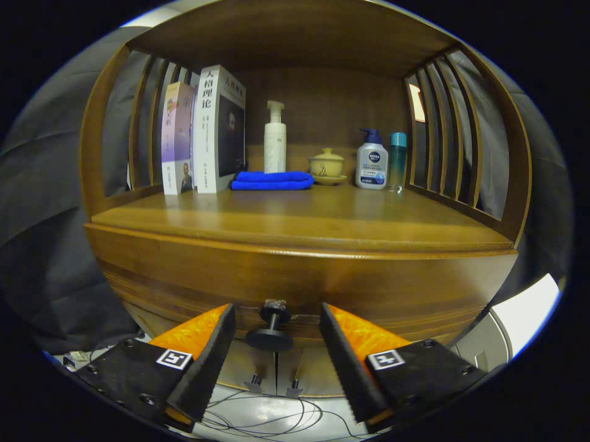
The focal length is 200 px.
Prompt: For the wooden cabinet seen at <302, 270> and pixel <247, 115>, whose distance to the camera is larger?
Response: Pixel <247, 115>.

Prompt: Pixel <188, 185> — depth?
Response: 32.1 centimeters.

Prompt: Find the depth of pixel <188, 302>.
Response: 16.0 centimeters.

